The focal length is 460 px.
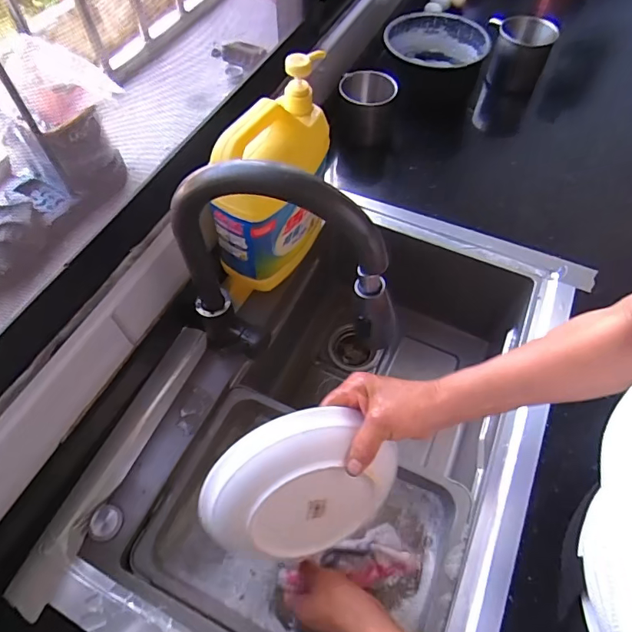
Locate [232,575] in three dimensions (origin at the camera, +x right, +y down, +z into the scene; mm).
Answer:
(-102, 314, 563)

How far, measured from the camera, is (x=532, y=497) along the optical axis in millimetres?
559

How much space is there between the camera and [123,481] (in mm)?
571

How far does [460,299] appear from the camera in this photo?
0.84 metres

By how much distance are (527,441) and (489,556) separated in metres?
0.15

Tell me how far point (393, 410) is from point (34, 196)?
549 mm

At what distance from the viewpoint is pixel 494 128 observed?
3.544ft

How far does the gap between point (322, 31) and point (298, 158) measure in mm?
405

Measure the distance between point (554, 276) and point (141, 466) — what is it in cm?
66.8

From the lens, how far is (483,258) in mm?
756

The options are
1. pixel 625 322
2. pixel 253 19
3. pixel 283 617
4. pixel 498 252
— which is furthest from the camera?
pixel 253 19

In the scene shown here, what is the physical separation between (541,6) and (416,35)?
70.5 cm

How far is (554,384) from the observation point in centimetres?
41.8

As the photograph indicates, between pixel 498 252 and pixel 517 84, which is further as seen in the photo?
pixel 517 84

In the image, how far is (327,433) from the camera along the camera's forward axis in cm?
41.4

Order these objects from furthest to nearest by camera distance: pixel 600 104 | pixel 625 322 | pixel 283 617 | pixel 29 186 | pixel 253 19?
pixel 600 104, pixel 253 19, pixel 29 186, pixel 283 617, pixel 625 322

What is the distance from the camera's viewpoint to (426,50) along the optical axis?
3.233 ft

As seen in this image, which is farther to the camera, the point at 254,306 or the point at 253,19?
the point at 253,19

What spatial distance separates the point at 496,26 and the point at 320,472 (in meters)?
0.99

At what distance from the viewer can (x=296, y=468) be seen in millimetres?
405

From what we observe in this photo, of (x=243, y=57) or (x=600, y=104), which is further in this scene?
(x=600, y=104)

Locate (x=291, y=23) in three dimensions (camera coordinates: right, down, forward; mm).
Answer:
(-44, -526, 804)

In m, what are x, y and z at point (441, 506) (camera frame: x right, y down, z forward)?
(0.167, 0.252, 0.614)
